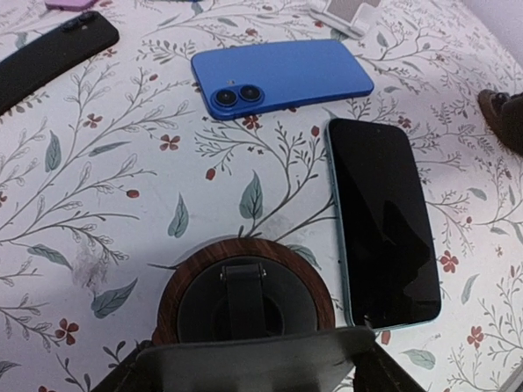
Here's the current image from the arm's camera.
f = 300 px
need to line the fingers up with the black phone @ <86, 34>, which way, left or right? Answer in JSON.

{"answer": "left"}

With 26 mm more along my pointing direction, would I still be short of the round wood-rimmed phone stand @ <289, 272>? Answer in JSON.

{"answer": true}

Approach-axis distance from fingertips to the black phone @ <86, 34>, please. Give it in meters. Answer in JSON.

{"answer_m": 0.194}

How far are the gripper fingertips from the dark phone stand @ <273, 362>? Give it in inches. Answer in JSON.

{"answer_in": 0.9}

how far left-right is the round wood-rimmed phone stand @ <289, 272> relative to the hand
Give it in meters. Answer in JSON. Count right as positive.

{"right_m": 0.016}

